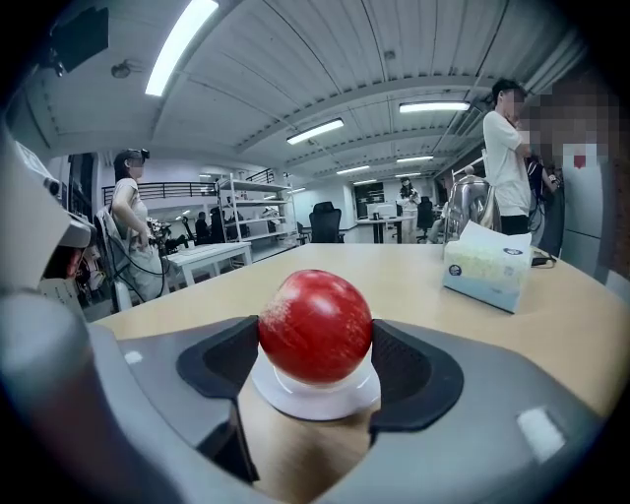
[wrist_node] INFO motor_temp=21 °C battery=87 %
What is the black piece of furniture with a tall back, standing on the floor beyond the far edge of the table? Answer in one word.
Chair
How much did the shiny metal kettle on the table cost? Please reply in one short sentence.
I can't tell its price from the photo.
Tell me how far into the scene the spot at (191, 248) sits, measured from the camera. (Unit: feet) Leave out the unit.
3.5
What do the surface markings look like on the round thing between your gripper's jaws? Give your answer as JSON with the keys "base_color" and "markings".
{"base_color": "red", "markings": "pale streaks and speckles"}
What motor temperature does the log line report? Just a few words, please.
21 °C
